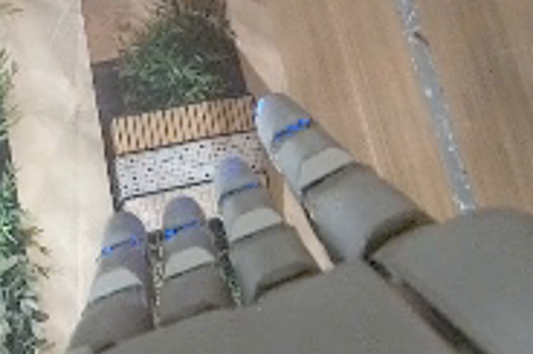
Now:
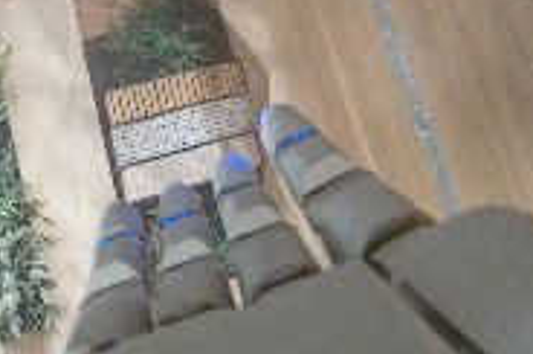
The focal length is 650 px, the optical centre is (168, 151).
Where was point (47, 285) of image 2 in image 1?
[39, 317]
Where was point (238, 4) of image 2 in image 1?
[254, 36]
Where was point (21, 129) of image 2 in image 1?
[21, 151]
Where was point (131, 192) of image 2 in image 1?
[133, 226]
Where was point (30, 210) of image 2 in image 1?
[25, 237]
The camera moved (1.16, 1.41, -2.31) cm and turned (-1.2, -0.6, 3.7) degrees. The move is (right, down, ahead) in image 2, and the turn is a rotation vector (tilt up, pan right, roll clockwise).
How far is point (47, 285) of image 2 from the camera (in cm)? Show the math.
Same point in image 1: (39, 317)
Lens distortion: small, but non-square pixels can throw off triangulation
Depth ≈ 53.5 cm
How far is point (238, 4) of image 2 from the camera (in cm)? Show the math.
Same point in image 1: (254, 36)
Lens distortion: small, but non-square pixels can throw off triangulation
Depth ≈ 55.0 cm
